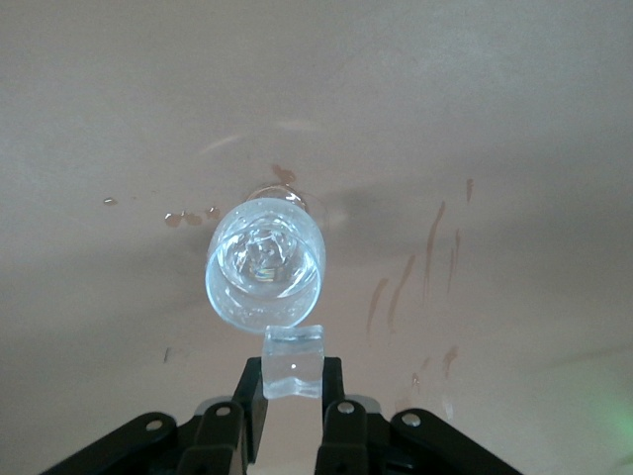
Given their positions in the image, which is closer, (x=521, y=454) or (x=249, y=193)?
(x=249, y=193)

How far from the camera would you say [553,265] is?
0.43 m

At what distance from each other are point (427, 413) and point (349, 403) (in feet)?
0.08

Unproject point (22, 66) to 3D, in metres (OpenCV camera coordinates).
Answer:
(-0.273, -0.159, 0.350)

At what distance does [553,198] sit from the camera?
414 millimetres

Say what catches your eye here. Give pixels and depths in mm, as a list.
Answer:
- ice cube [293,361]: 147 mm

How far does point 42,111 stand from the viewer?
360 millimetres

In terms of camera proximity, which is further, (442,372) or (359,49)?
(442,372)

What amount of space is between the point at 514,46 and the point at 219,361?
1.489 feet

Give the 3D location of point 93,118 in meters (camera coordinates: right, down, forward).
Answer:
(-0.216, -0.116, 0.364)

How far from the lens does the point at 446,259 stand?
1.387 feet

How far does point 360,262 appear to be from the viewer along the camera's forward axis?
416 millimetres

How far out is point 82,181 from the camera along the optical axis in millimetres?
377

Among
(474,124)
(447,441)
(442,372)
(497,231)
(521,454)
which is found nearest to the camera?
(447,441)

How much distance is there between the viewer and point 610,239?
0.43 metres

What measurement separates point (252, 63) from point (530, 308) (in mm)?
405

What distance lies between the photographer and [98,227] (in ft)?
1.27

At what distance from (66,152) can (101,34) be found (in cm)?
11.6
